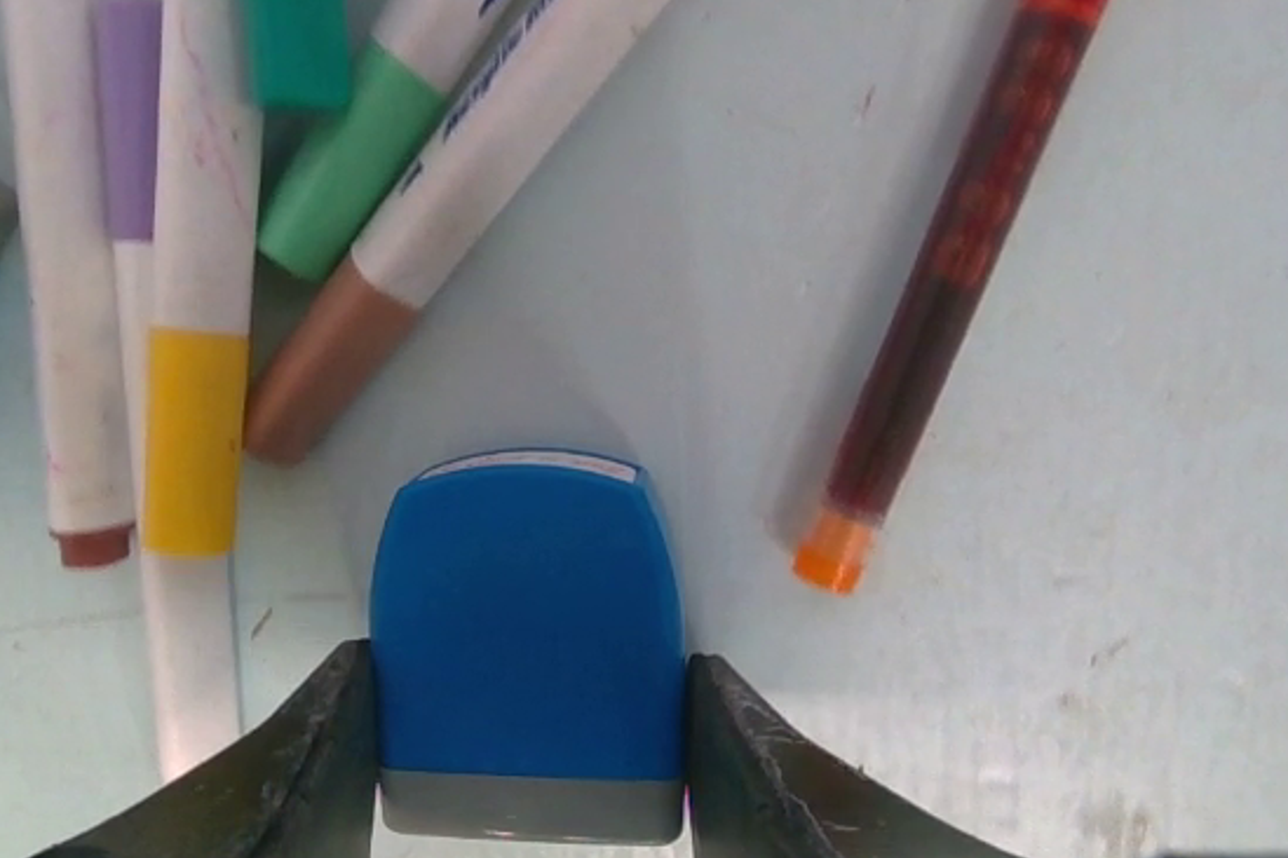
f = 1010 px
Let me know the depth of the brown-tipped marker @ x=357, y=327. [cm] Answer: 13.5cm
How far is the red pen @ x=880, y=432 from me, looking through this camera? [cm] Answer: 13.4cm
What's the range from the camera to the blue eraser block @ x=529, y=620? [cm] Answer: 13.3cm
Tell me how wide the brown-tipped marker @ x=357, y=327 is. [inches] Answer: 0.5in
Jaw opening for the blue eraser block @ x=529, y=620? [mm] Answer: 41mm
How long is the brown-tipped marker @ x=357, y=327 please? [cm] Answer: 2.9cm
